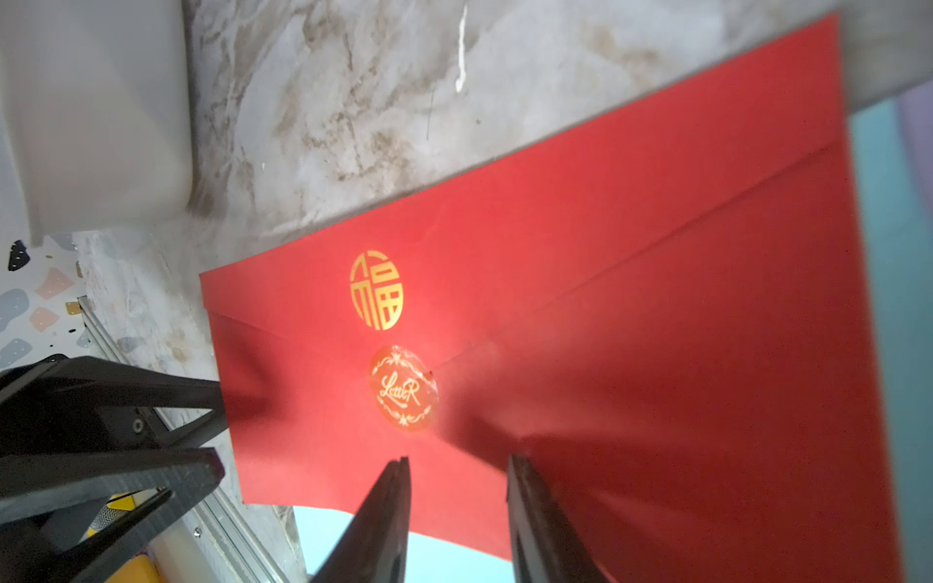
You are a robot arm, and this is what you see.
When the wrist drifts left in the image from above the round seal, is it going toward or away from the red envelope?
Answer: away from
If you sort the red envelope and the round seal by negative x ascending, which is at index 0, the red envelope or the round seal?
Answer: the red envelope
